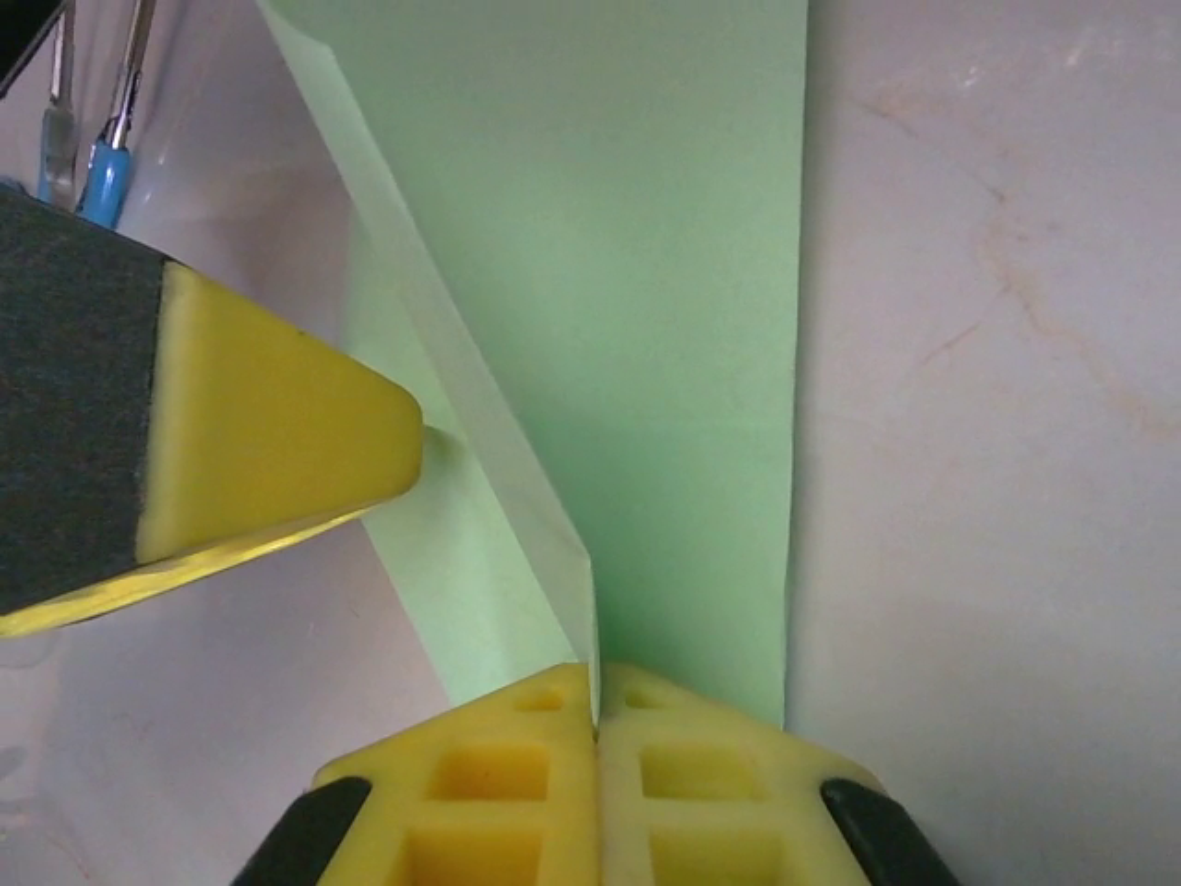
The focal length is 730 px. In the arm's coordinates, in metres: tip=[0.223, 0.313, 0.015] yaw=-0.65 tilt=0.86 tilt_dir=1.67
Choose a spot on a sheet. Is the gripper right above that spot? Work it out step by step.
Sheet: at (646, 277)
Spot straight below the gripper: (617, 696)
Offset right in the image ~ 0.006 m
Offset up in the image ~ 0.056 m
Image right, in the arm's axes = (cos(yaw), sin(yaw)) = (cos(-0.65), sin(-0.65)) = (0.796, -0.605)
Image up, in the arm's axes = (-sin(yaw), cos(yaw)) = (0.605, 0.796)
Move = offset right * image right + offset up * image up = 0.006 * (0.796, -0.605) + 0.056 * (0.605, 0.796) = (0.039, 0.041) m
Target = tip + move = (0.223, 0.313) + (0.039, 0.041) = (0.262, 0.354) m
Length of the move = sqrt(0.039**2 + 0.041**2) = 0.057 m
Lined up (within 0.02 m)? 0.057 >= 0.02, so no
